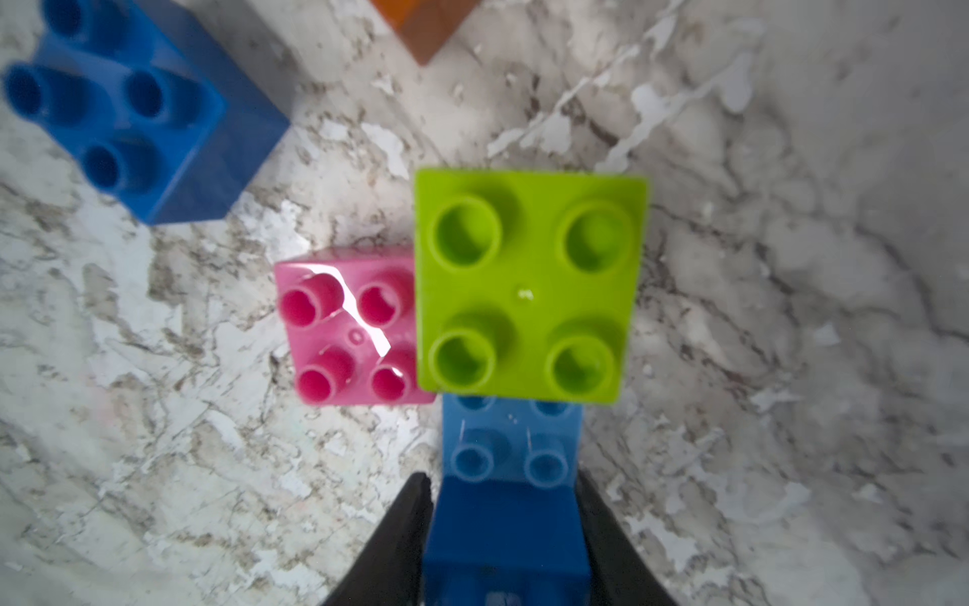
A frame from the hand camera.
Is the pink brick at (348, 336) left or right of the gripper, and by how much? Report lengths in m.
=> 0.030 m left
